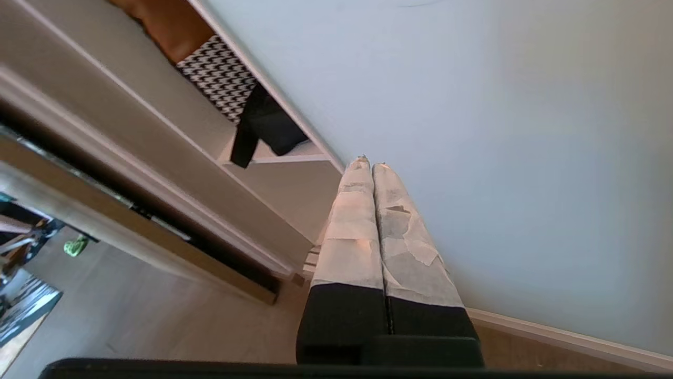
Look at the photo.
Depth estimate for the point at x=299, y=188, please. Roughly is fine. ~109 centimetres
What depth does the camera see the point at x=58, y=239 at? Roughly is fine. ~313 centimetres
Which object lies further away from the lens, the point at x=618, y=169 or the point at x=652, y=20? The point at x=618, y=169
From where this photo was taken, how far away is the point at x=55, y=258? Roughly is fine. ~279 centimetres
Compute the norm of the vector from the point at x=55, y=258 to the point at x=299, y=188. Roughly is fine. ~285 centimetres
